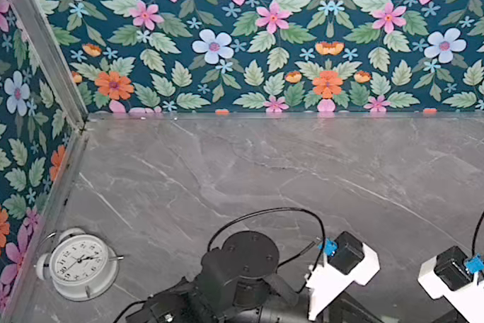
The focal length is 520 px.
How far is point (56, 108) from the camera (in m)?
1.20
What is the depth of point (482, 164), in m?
1.15
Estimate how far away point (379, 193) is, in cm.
109.0
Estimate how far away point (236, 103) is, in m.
1.24
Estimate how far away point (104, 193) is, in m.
1.10
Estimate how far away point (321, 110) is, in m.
1.25
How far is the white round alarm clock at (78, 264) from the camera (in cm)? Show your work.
Edges: (63, 296), (94, 233)
Physical size ≈ 12.1 cm
Size in the image = √((94 - 63)² + (296 - 233)²) = 70 px
Depth = focal length × physical size / size in the image = 520 × 12.1 / 70 = 89.9 cm
